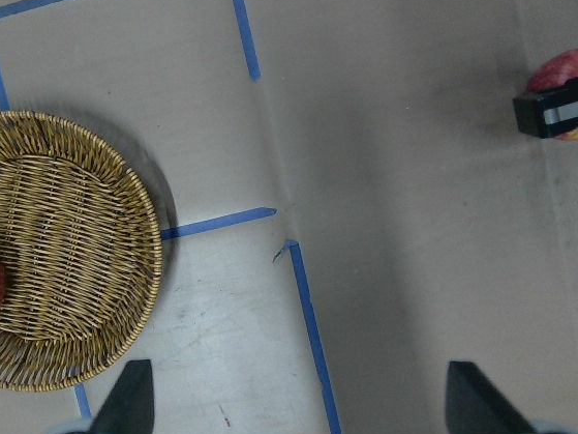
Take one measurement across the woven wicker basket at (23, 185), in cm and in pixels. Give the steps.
Physical span: about 24.8 cm
Edges: (39, 114), (39, 391)
Span in pixels = 391 - 114 = 277 px
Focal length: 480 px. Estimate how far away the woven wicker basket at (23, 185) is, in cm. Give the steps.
Depth = focal length * physical span / span in pixels = 480 * 24.8 / 277 = 43.0 cm
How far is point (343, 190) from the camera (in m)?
0.445
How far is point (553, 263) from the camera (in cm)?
44.5
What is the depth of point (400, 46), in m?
0.428
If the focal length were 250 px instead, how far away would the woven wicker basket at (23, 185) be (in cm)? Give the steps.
Depth = focal length * physical span / span in pixels = 250 * 24.8 / 277 = 22.4 cm
